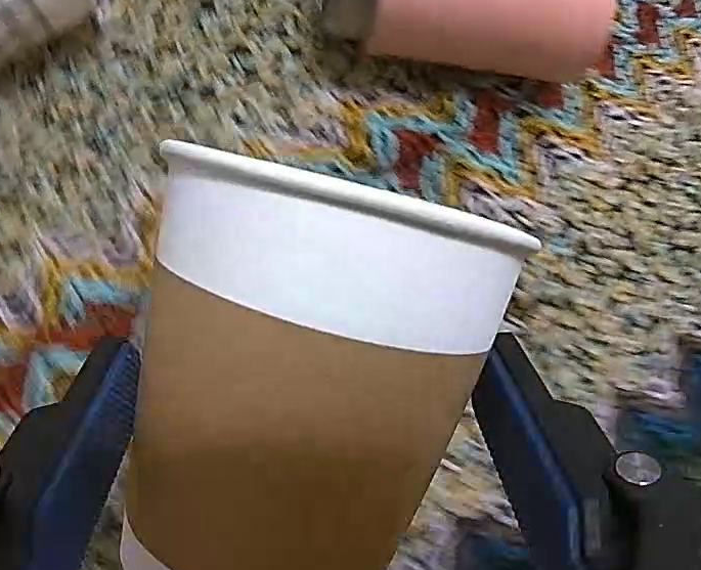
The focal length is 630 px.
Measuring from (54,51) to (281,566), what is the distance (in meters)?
0.21

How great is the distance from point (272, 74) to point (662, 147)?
0.17 m

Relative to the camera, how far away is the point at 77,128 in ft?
0.69

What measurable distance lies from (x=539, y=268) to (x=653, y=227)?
62 millimetres

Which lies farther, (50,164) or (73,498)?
(50,164)

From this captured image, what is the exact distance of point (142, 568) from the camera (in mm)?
98

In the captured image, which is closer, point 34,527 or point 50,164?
point 34,527

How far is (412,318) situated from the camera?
0.09 metres

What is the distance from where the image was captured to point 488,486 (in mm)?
218

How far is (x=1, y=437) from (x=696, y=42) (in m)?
0.36

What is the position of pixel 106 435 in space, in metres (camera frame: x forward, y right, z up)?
(0.090, -0.037, -0.024)

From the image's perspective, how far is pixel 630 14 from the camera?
0.875ft

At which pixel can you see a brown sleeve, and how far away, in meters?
[309,402], 0.085 meters

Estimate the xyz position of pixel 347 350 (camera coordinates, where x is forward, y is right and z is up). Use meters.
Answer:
(0.084, 0.000, -0.009)

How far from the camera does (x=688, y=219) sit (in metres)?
0.25

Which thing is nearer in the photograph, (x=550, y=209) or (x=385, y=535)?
(x=385, y=535)

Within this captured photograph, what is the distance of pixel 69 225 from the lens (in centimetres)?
20.5

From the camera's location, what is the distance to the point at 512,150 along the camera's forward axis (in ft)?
0.79
